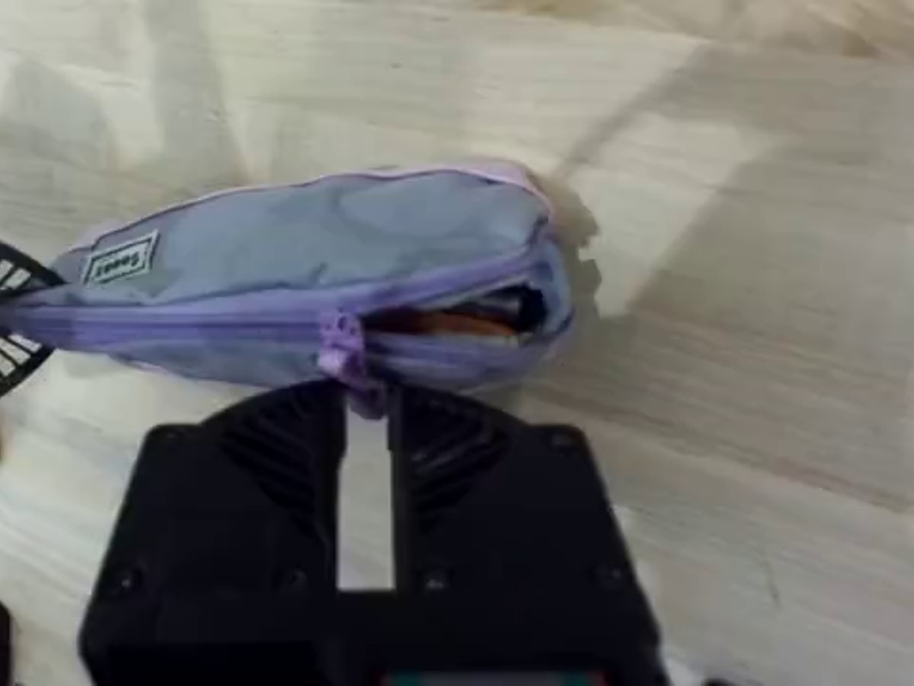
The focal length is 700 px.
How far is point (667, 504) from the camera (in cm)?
26.8
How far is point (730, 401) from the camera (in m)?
0.250
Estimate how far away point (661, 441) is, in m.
0.263
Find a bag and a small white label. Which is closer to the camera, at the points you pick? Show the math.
Bag: pixel (374, 277), depth ~ 21.0 cm
Small white label: pixel (124, 260), depth ~ 26.8 cm
Depths: 21.0 < 26.8
Closer to the camera: bag
